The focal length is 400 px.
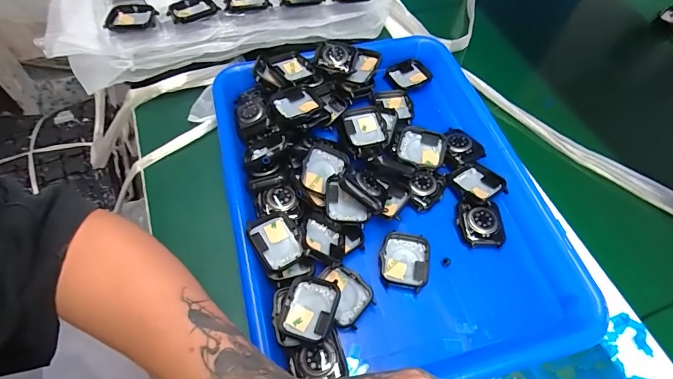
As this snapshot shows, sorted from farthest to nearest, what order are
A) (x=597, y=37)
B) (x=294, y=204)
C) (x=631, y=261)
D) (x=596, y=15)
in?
(x=597, y=37)
(x=596, y=15)
(x=631, y=261)
(x=294, y=204)

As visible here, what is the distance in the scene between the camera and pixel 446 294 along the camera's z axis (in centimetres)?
31.0

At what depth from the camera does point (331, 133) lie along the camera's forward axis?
0.386 meters

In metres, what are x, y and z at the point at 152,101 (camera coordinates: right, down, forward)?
(-0.188, -0.091, 0.406)

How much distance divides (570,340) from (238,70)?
0.369 meters

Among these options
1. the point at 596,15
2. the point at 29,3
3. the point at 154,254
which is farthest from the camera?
the point at 596,15

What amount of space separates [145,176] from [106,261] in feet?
0.451

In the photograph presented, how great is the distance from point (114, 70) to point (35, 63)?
4.365ft

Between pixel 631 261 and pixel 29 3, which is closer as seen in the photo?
pixel 631 261

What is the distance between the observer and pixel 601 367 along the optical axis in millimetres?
287

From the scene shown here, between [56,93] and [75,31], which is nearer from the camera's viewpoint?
[75,31]

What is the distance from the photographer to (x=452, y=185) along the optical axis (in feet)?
1.172

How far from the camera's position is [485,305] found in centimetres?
30.7

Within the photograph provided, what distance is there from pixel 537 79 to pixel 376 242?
2123mm

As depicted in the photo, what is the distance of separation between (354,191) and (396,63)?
0.187m

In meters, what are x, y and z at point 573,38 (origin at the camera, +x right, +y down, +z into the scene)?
(1.110, -0.706, 1.853)

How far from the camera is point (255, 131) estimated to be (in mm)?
367

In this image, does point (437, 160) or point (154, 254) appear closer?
point (154, 254)

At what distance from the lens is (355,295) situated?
301mm

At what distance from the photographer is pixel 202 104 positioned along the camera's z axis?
1.331 feet

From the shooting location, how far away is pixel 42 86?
143.4cm

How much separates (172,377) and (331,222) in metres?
0.149

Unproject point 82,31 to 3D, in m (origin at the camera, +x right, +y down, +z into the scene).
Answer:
(-0.259, -0.162, 0.404)
